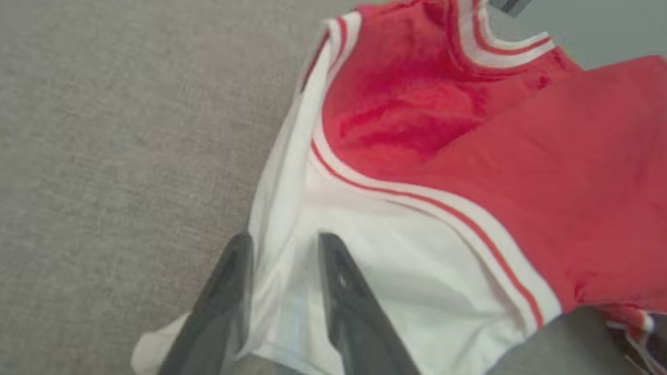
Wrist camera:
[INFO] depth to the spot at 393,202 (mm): 130
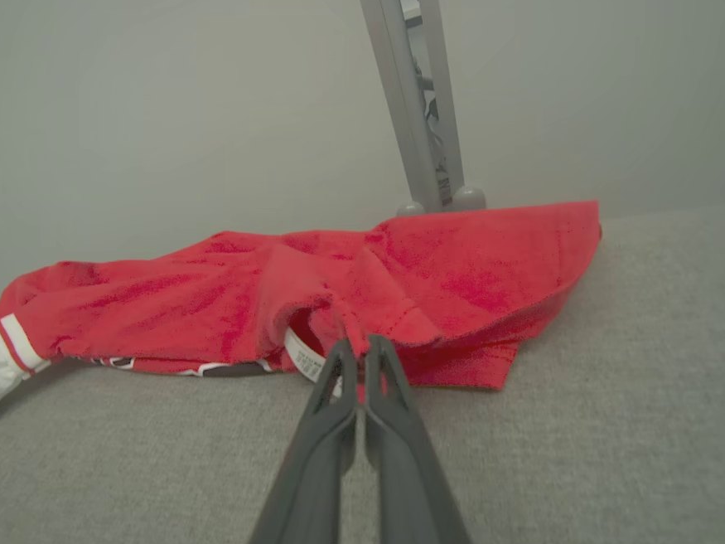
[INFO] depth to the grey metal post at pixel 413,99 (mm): 452
